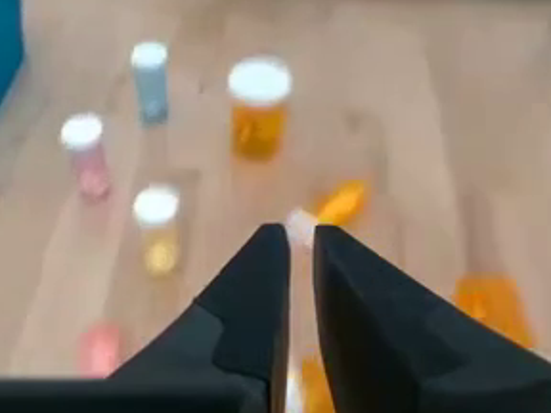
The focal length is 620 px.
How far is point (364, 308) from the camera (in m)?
0.075
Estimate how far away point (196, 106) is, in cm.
51.4
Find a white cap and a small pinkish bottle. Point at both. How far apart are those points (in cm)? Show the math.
White cap: pixel (261, 77), depth: about 44.2 cm
Small pinkish bottle: pixel (81, 129), depth: about 40.6 cm
Gap across the image: about 12.5 cm
Depth gap = 44.2 - 40.6 = 3.6 cm
Straight-line distance = sqrt(gap across the image^2 + depth gap^2) = sqrt(12.5^2 + 3.6^2) = 13.0 cm
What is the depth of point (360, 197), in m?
0.435
